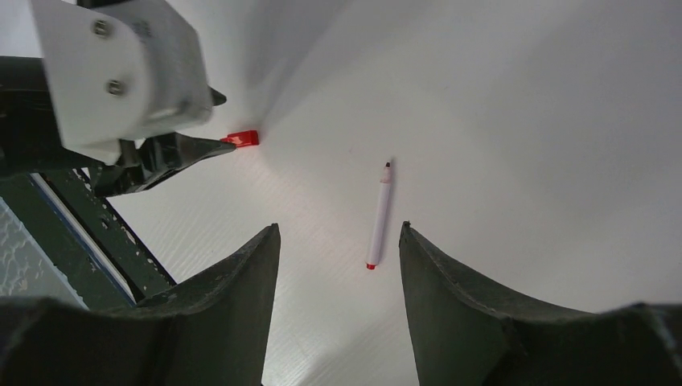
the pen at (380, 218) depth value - 275 millimetres.
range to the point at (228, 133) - 309 millimetres.
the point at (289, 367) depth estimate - 327 millimetres.
